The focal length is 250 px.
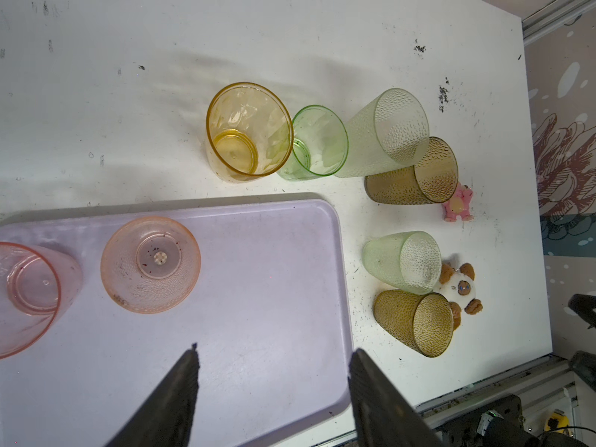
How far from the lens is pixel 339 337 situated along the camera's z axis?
1.186ft

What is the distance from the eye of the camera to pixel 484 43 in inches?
21.85

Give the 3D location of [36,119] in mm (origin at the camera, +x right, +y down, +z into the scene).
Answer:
(-258, -96, 221)

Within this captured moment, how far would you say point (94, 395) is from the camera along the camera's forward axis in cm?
23.2

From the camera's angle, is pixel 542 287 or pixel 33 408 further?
pixel 542 287

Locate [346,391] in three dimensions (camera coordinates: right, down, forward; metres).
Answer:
(0.065, 0.216, 0.361)

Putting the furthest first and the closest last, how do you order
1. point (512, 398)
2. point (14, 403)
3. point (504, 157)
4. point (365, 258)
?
point (504, 157) → point (512, 398) → point (365, 258) → point (14, 403)

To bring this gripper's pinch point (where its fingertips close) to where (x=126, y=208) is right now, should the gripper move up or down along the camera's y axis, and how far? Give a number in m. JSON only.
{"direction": "up", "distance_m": 0.064}

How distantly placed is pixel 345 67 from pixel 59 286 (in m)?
0.427

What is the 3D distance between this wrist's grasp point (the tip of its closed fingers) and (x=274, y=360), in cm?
25.0

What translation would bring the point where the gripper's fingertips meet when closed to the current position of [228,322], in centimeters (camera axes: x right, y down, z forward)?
(-7.3, 6.1, 20.0)

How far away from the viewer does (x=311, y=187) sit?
1.171ft

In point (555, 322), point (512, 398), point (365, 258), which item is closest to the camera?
point (365, 258)

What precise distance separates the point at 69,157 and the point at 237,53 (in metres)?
0.227

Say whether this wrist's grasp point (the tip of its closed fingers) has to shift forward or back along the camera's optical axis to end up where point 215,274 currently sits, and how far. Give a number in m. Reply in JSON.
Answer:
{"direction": "forward", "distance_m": 0.195}

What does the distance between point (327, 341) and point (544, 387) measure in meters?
0.530

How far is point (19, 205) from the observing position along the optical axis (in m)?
0.213

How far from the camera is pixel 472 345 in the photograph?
1.600 feet

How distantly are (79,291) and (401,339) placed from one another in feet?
1.209

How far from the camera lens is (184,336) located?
0.272 meters

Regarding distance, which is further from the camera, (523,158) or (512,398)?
(523,158)

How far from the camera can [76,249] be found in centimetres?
22.8

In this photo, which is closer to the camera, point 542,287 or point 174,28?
point 174,28

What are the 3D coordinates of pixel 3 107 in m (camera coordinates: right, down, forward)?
(-0.281, -0.103, 0.210)

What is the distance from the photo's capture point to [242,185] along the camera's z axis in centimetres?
31.2

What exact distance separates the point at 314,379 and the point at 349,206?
0.227 metres

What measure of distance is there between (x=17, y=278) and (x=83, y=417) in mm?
139
